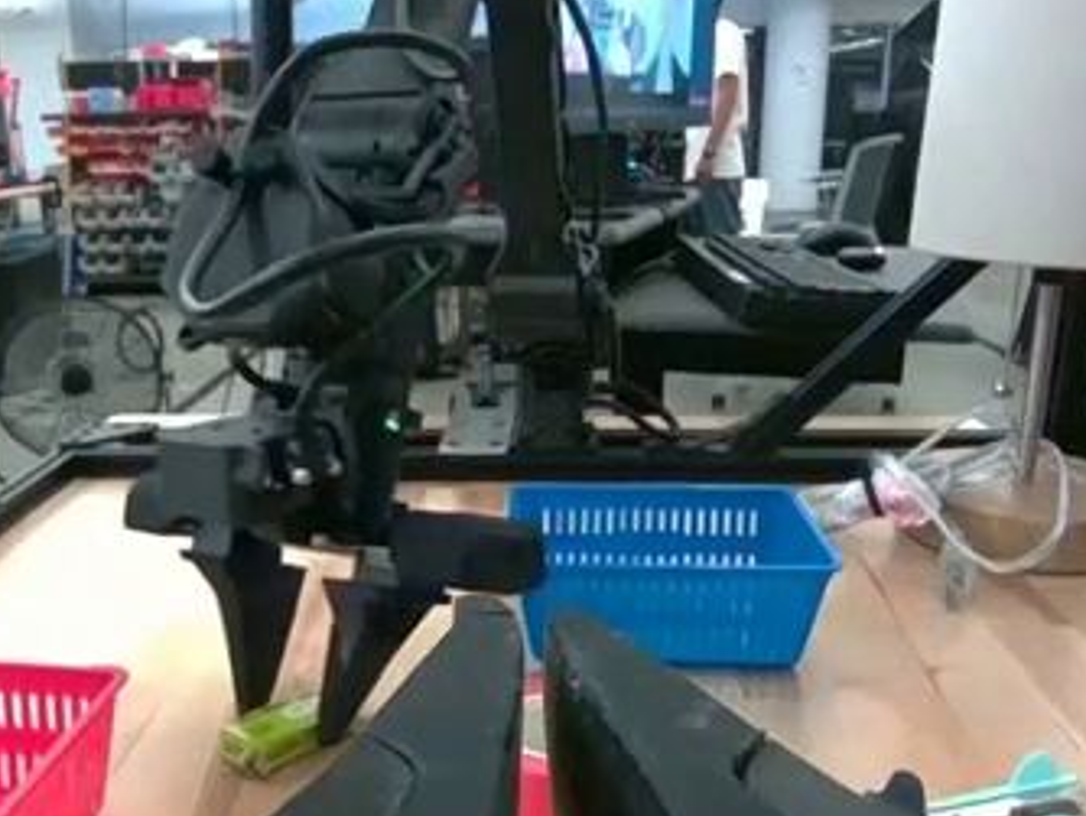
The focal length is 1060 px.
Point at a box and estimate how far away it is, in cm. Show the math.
Location: (268, 733)
Opposite edges: (224, 763), (317, 716)
Size in the image = √((317 − 224)² + (763 − 716)²) = 104 px
True size ≈ 4.2 cm
Depth = focal length × true size ÷ size in the image = 1060 × 4.2 ÷ 104 = 42.8 cm
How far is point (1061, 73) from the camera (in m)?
0.55
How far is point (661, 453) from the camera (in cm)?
78.4
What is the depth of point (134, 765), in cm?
43.7
